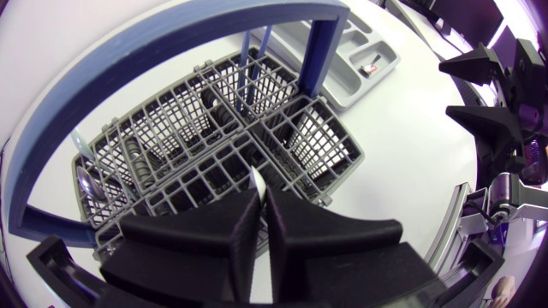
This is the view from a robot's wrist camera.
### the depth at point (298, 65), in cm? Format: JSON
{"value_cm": 28.9}

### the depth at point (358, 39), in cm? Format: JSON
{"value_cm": 36.7}

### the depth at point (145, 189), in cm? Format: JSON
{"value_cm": 11.4}

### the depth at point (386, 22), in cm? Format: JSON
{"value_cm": 50.6}

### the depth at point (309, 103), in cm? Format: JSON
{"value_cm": 14.9}

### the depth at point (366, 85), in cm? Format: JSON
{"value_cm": 29.3}

